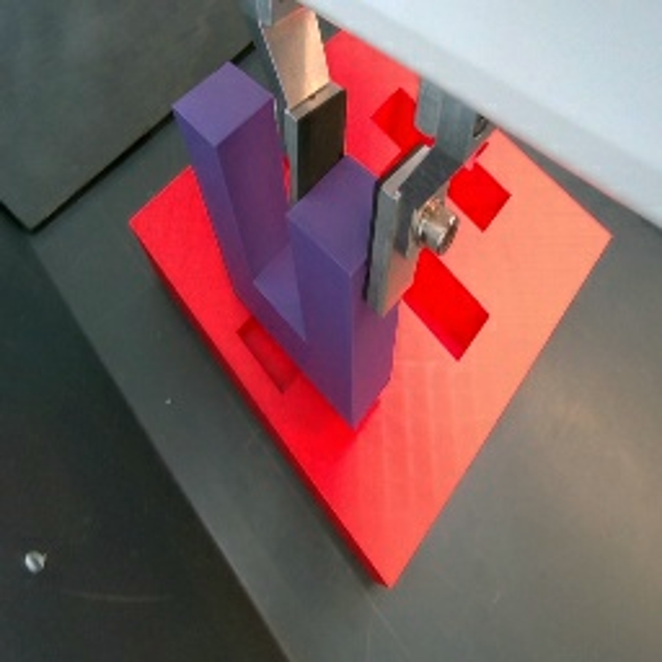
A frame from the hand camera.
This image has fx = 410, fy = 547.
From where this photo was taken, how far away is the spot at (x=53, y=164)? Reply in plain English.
The spot at (x=53, y=164) sits about 316 millimeters away.
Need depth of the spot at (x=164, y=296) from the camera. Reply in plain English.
Its depth is about 307 millimeters.
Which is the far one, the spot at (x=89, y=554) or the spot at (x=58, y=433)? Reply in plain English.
The farther one is the spot at (x=58, y=433).
